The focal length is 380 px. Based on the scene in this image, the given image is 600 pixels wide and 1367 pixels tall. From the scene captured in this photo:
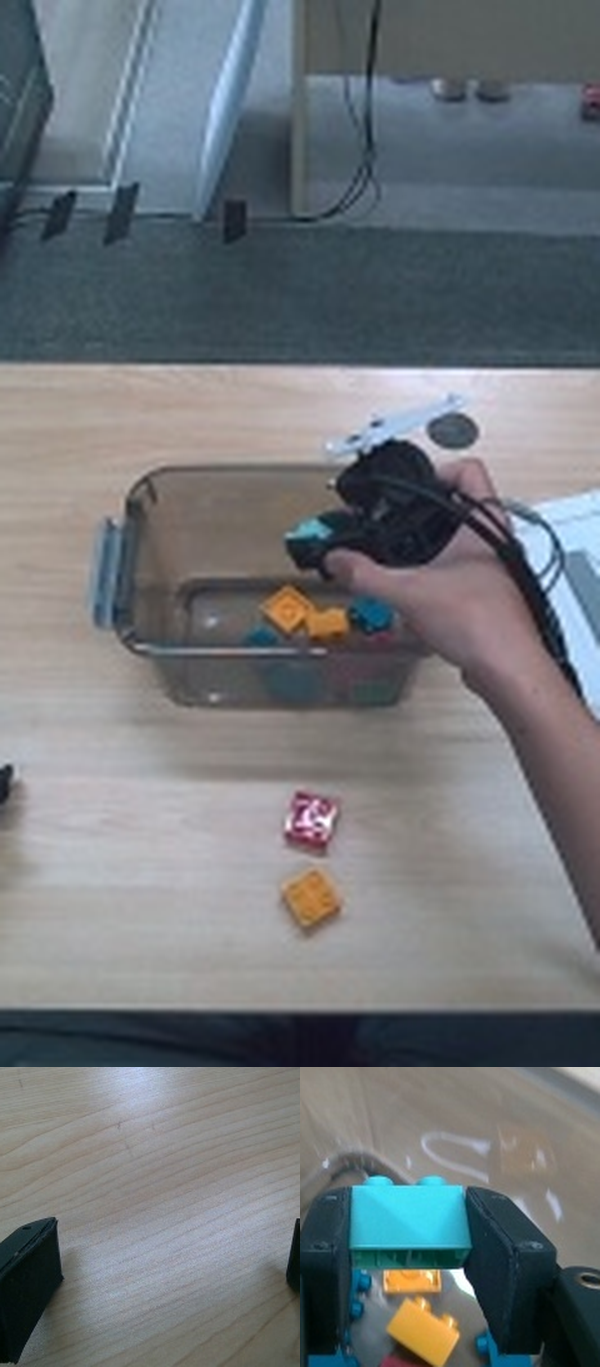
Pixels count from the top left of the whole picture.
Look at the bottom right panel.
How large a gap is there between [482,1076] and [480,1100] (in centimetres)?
2.3

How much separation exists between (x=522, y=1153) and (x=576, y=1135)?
0.039 m

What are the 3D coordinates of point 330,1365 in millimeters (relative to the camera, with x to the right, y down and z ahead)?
(-62, 78, 193)

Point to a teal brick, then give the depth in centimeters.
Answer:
[410,1221], 9.9 centimeters

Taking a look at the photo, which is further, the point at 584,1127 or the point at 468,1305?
the point at 584,1127

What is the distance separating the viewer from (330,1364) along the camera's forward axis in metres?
0.193

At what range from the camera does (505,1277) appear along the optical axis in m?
0.079

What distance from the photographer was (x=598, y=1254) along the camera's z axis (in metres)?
0.244

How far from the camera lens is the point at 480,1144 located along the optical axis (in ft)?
0.882

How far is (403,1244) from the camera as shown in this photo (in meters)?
0.095

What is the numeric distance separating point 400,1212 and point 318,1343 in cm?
4.0

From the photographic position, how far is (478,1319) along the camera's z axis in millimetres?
224

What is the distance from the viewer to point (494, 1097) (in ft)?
0.932

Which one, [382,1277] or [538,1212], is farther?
[538,1212]

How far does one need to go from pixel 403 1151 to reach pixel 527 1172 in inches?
3.30

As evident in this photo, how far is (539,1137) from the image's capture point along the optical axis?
273mm

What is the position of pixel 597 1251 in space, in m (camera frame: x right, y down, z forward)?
(0.085, 0.020, 0.245)
